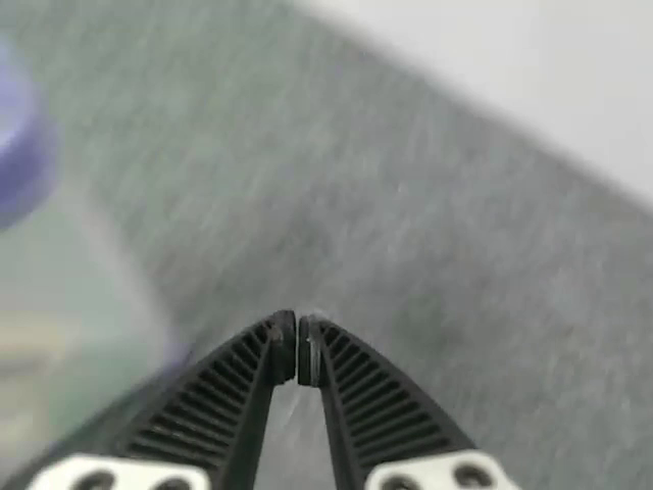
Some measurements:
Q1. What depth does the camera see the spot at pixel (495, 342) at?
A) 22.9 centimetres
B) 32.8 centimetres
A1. B)

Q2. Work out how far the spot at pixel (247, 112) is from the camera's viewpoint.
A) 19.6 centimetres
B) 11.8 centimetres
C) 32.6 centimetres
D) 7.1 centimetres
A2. C)

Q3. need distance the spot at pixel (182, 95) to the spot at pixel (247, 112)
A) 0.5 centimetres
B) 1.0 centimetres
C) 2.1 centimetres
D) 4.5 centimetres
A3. D)

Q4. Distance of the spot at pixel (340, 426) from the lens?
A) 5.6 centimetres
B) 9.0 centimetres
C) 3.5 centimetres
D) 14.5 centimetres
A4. B)

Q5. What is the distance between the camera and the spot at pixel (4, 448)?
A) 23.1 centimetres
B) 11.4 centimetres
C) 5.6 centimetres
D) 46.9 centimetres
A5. A)

